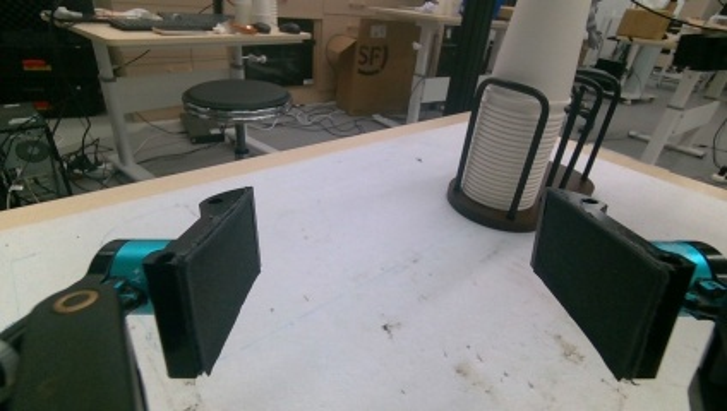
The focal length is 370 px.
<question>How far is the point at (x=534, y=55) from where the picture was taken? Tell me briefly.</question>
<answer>It's about 1.0 feet away.</answer>
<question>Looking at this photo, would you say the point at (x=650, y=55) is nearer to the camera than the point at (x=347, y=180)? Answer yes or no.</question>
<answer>no</answer>
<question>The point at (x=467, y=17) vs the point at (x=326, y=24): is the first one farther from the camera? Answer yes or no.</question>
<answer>no</answer>
